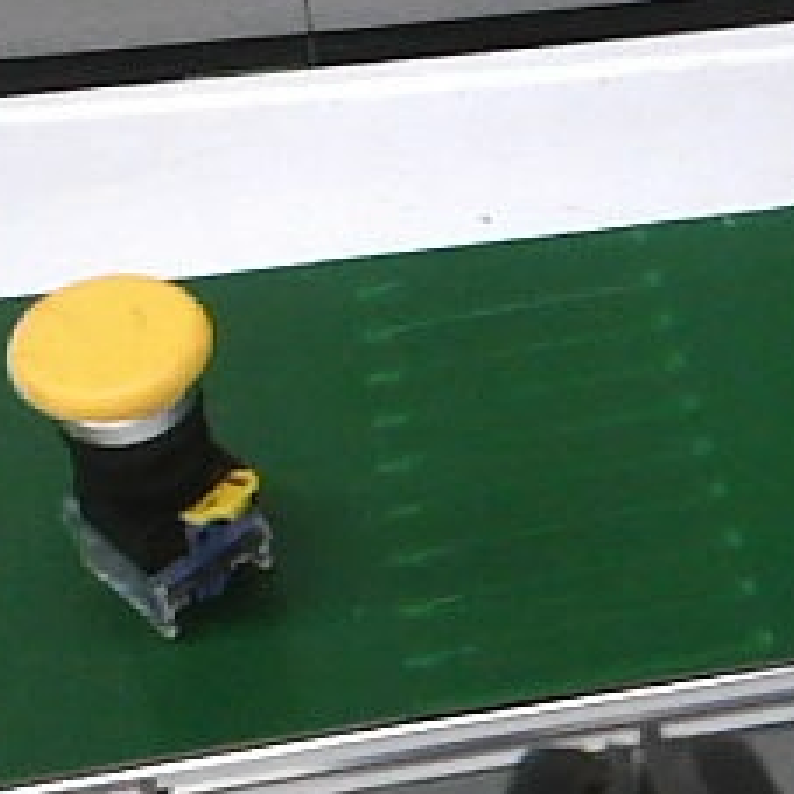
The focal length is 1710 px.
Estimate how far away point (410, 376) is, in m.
0.42
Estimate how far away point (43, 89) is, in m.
0.61
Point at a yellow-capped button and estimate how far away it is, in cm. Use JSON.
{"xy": [113, 348], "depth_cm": 33.2}
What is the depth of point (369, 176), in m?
0.58
